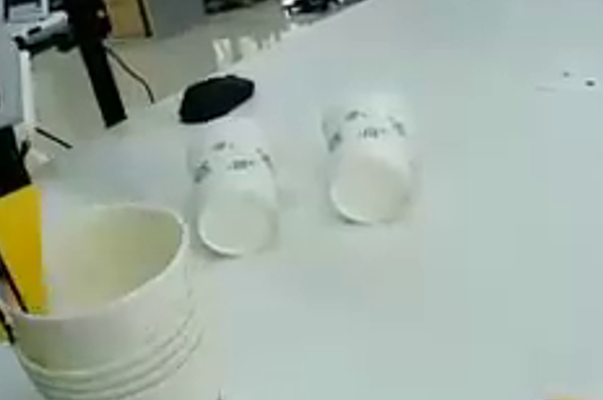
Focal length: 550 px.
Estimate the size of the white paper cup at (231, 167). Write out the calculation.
True size ≈ 10.1 cm
Edges: (227, 117), (240, 252)
Size in the image = √((240 − 227)² + (252 − 117)²) = 136 px
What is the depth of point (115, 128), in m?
0.687
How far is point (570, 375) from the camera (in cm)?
20.7
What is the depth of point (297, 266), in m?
0.348
